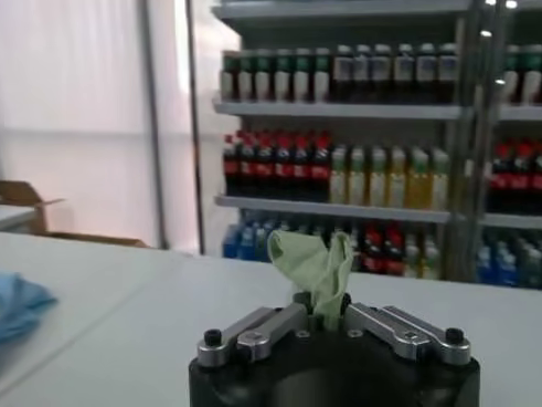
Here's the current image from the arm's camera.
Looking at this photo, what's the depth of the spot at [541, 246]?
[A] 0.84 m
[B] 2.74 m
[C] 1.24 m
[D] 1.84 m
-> [C] 1.24 m
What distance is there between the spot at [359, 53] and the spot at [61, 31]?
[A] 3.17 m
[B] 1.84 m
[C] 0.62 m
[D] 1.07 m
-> [B] 1.84 m
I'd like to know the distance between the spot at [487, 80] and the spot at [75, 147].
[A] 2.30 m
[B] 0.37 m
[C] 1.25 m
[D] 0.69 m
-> [A] 2.30 m
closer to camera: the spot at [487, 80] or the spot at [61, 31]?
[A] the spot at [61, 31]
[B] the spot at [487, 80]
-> [B] the spot at [487, 80]
